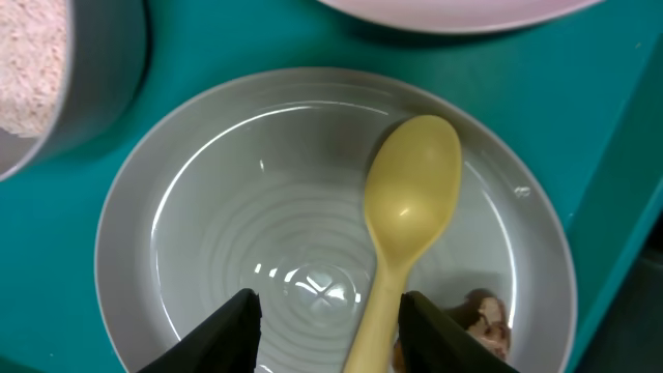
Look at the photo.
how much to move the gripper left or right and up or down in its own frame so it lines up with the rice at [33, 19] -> left by 113 mm, up by 76 mm
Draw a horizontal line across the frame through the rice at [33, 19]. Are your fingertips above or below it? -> below
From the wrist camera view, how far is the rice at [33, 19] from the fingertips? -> 152 mm
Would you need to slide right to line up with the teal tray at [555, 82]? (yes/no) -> yes
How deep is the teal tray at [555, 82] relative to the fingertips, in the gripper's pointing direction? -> 53 mm
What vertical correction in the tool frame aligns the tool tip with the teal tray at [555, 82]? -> up by 55 mm
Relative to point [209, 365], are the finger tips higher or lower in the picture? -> higher
